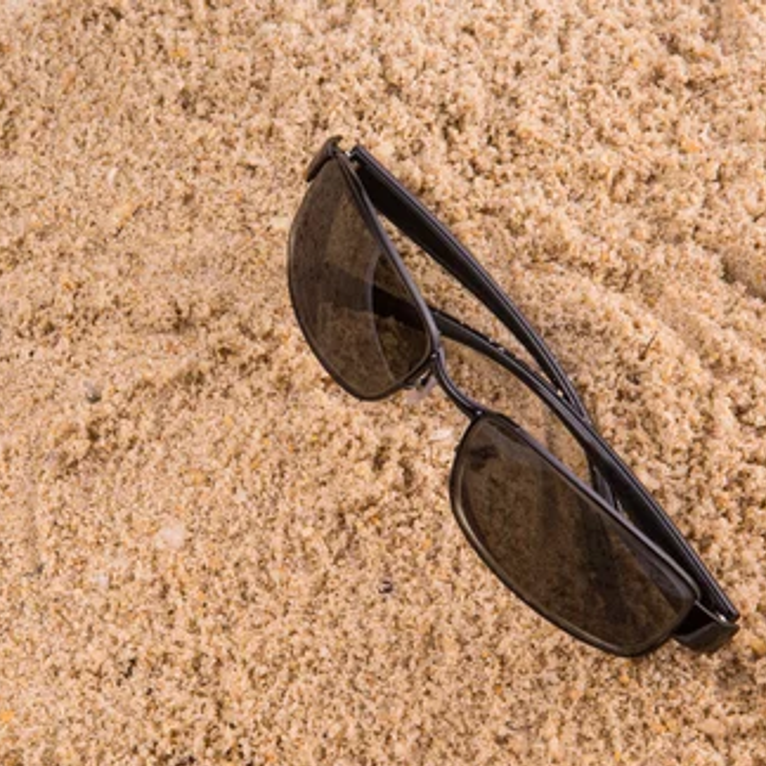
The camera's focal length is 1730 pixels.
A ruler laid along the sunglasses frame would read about 137 mm.
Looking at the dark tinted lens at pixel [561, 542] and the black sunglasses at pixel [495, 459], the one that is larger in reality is the black sunglasses.
